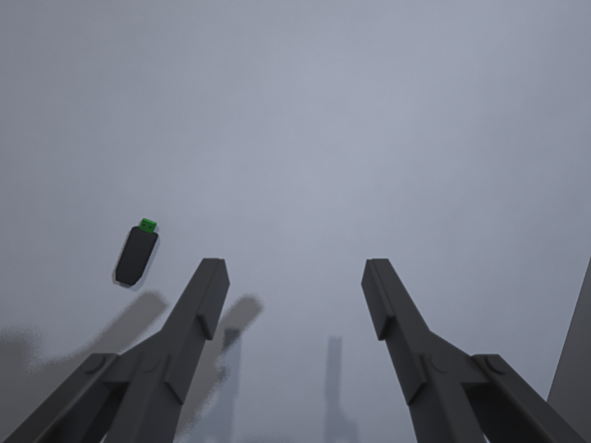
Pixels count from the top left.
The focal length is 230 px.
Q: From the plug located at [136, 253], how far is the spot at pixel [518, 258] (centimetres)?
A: About 28.3 centimetres
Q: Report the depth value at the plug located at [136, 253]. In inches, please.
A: About 5.4 inches
